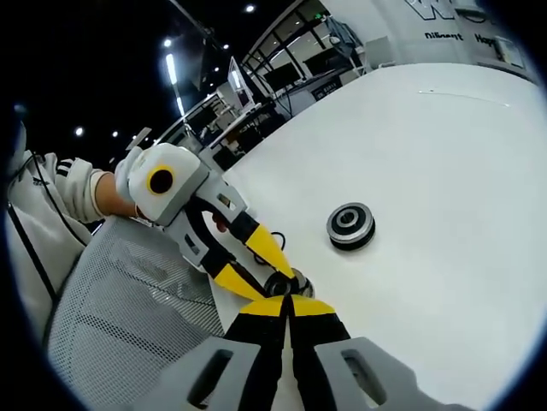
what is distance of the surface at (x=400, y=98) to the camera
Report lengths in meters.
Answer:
Approx. 0.290m.
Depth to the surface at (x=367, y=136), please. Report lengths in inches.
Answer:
Approx. 10.1in.
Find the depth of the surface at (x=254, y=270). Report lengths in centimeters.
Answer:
Approx. 19.4cm.
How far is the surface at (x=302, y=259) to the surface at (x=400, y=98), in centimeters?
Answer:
Approx. 41.3cm.
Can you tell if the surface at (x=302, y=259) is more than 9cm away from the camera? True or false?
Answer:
True.
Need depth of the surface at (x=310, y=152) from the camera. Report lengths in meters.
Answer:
Approx. 0.323m.
